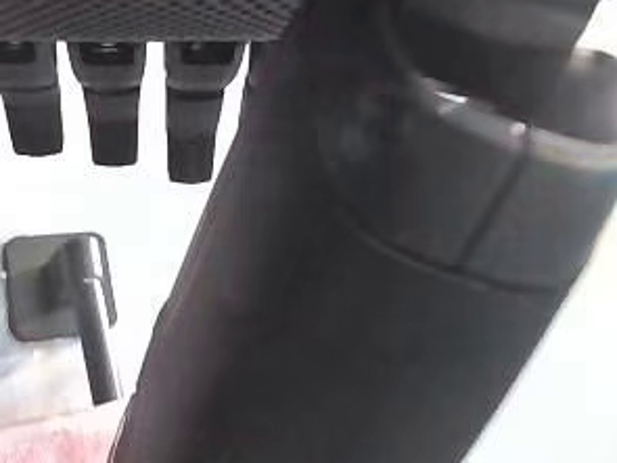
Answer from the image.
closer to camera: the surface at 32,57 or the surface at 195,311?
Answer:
the surface at 195,311
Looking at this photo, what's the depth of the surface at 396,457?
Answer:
6.7 cm
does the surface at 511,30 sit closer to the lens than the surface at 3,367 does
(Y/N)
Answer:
Y
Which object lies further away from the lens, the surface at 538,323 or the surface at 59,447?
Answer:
the surface at 59,447
